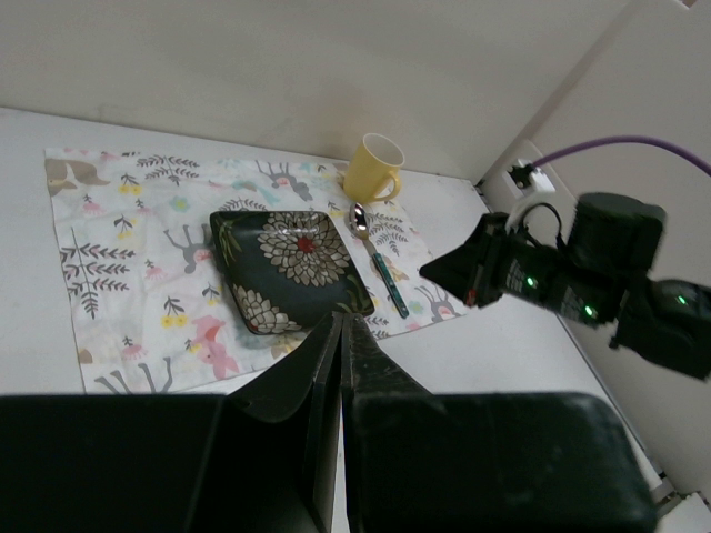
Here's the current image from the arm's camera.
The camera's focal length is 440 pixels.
Please tell me the depth of the spot at [233, 108] as seen from the camera. 66.3 cm.
How far back from the lens is the spot at [351, 222]? 71.7 cm.
The spot at [54, 325] or the spot at [260, 79]: which one is nearer the camera? The spot at [54, 325].
How far is the spot at [114, 97] from where the picture was taken? 58.3 cm.
how far away is the spot at [200, 90] from the camera in this shot 62.1 cm.
